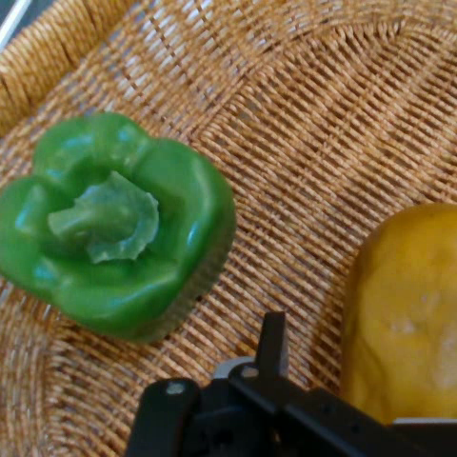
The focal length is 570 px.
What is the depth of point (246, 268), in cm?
24.8
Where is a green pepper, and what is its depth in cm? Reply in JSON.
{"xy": [109, 224], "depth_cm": 17.7}
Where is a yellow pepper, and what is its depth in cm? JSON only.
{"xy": [432, 305], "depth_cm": 18.7}
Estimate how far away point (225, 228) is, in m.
0.20
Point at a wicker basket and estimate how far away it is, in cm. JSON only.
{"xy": [382, 105], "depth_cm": 27.7}
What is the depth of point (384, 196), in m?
0.26
